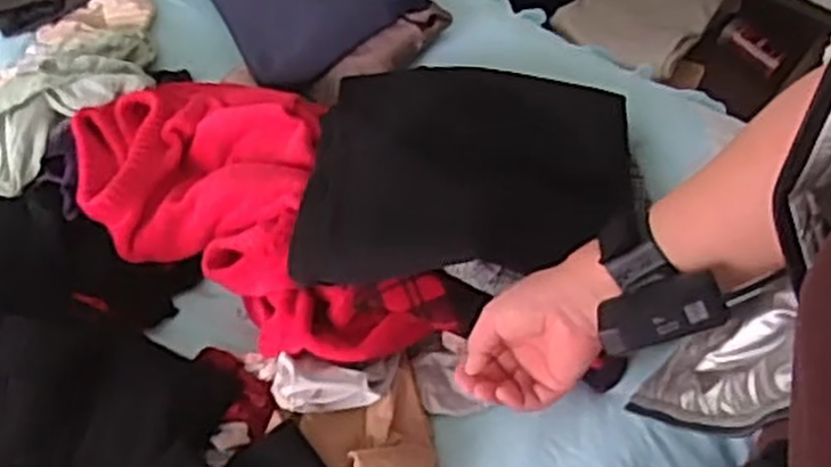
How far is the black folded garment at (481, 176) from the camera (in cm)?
87.0
